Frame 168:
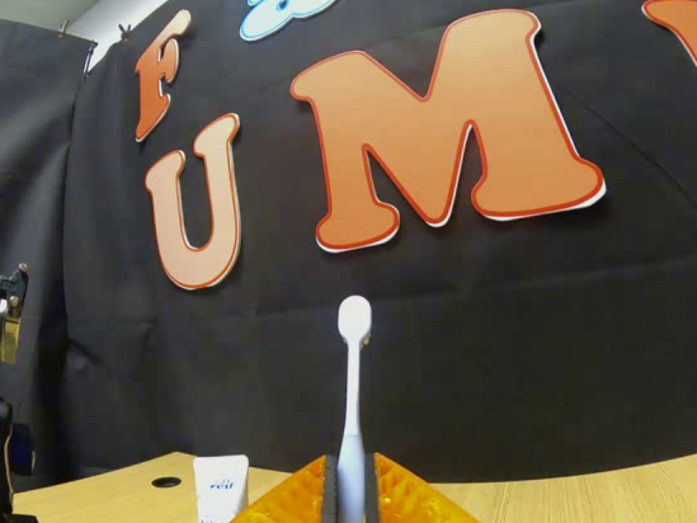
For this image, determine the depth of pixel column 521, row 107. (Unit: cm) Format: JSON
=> {"estimate_cm": 41.6}
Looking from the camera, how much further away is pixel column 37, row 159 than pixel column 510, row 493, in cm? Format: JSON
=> {"estimate_cm": 45.1}
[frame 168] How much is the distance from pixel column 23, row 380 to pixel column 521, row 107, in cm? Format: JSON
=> {"estimate_cm": 112.9}
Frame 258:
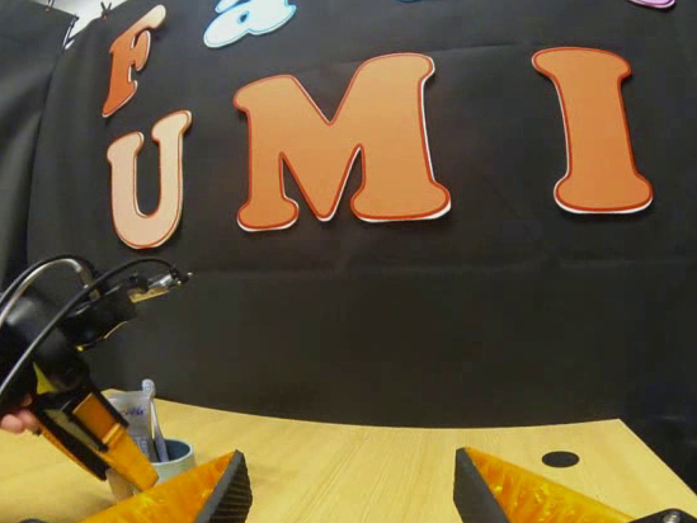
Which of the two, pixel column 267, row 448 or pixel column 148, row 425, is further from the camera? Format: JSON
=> {"estimate": "pixel column 267, row 448"}
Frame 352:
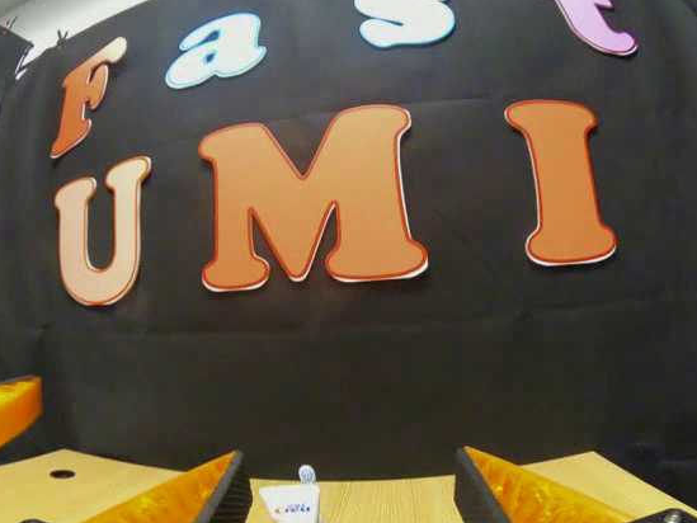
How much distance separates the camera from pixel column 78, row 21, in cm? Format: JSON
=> {"estimate_cm": 95.8}
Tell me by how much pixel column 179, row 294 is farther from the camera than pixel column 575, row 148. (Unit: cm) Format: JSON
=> {"estimate_cm": 10.5}
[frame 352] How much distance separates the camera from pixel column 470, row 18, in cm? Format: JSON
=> {"estimate_cm": 63.7}
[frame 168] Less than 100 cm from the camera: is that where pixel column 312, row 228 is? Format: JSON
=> {"estimate": true}
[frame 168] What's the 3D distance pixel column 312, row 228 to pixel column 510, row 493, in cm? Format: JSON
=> {"estimate_cm": 48.5}
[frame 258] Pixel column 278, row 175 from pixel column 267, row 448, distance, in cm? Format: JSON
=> {"estimate_cm": 50.5}
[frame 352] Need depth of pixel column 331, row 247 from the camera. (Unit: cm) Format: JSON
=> {"estimate_cm": 62.4}
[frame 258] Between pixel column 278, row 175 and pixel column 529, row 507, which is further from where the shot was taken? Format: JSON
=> {"estimate": "pixel column 278, row 175"}
